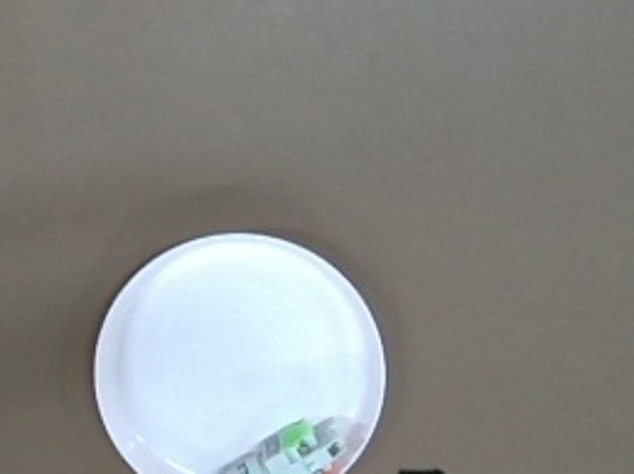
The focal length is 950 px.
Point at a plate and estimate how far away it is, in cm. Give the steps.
Position in the image: (237, 337)
Edges: (97, 374), (384, 374)
Apparent span = 384 - 97 = 287 px
Physical span ≈ 18.3 cm
Distance from the camera = focal length × physical span / apparent span = 950 × 18.3 / 287 = 60.6 cm
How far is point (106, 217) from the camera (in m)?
0.615
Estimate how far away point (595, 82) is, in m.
0.589
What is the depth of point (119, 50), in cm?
60.3
